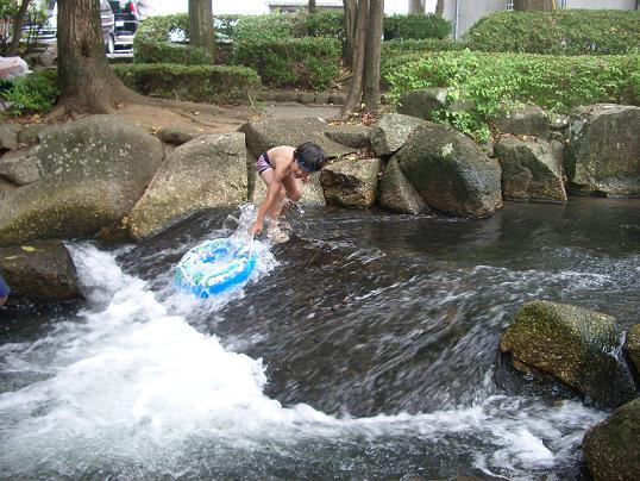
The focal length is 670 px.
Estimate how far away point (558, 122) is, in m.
9.414
